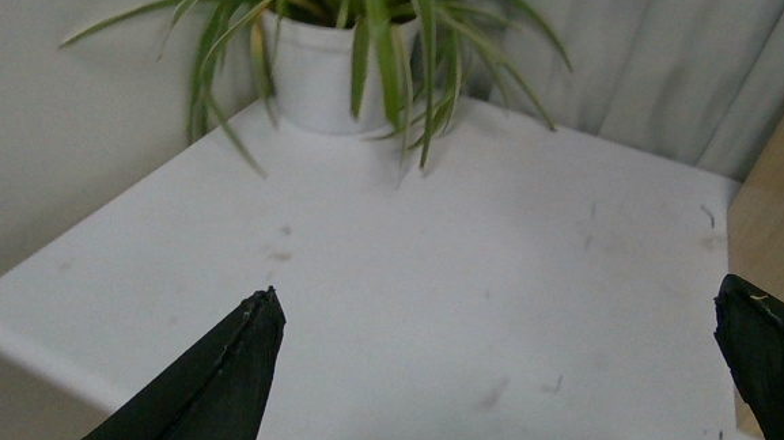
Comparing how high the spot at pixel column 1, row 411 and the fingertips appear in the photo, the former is lower.
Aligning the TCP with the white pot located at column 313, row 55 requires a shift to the left.
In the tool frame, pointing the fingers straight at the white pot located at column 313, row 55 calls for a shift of 12.3 cm to the left and 9.4 cm down.
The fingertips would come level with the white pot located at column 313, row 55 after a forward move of 41.9 cm.
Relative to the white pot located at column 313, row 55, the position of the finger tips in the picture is lower.
